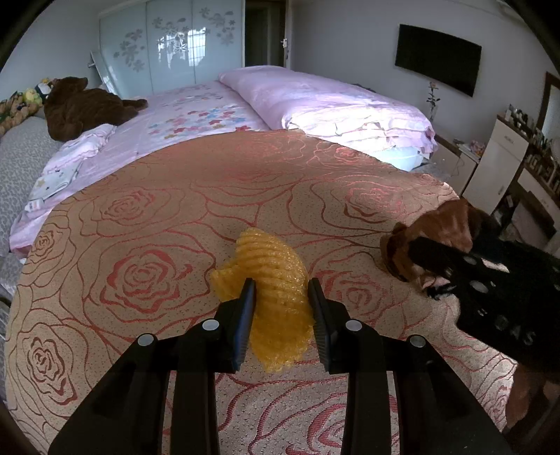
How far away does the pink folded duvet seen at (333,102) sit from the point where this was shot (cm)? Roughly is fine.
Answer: 61 cm.
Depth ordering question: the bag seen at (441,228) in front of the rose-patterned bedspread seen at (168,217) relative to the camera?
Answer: Yep.
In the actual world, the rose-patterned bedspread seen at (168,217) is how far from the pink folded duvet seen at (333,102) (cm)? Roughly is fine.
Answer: 66 cm.
